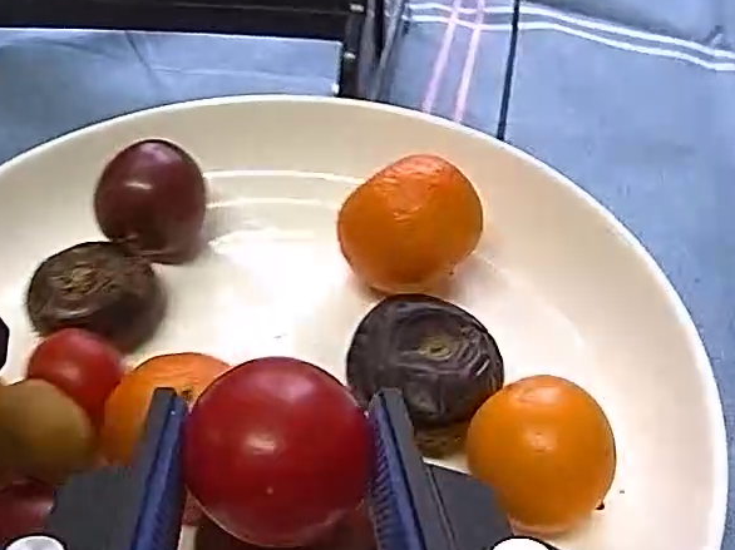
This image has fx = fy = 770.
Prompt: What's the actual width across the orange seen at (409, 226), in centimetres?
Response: 4.4 cm or so.

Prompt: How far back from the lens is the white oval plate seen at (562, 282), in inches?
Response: 9.1 in or so.

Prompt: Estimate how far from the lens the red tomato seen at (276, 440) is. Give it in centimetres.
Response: Its depth is about 10.5 cm.

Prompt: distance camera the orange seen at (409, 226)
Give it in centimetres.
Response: 22.5 cm.

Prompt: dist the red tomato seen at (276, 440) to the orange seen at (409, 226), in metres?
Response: They're about 0.130 m apart.

